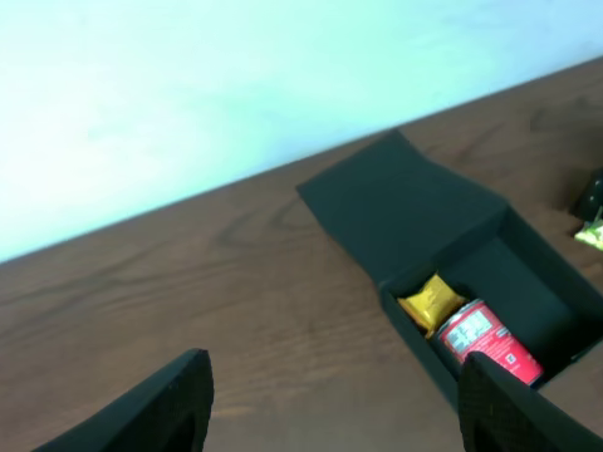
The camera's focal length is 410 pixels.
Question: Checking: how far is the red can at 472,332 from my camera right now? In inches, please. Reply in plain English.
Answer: The camera is separated from the red can at 472,332 by 17.8 inches.

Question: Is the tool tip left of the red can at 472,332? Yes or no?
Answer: yes

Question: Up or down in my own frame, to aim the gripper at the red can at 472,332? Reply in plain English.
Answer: In the end effector's frame, pointing straight at the red can at 472,332 requires the gripper to move down.

